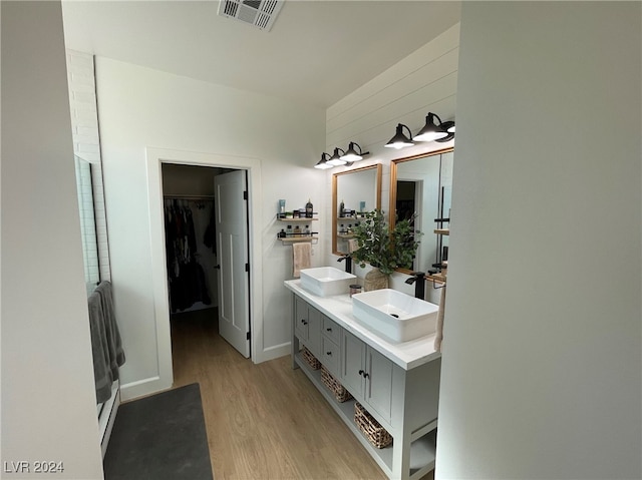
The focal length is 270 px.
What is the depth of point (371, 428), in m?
1.813
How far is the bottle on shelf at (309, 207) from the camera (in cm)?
288.1
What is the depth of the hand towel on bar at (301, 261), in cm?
287.7
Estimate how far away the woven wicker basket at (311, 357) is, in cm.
261.1
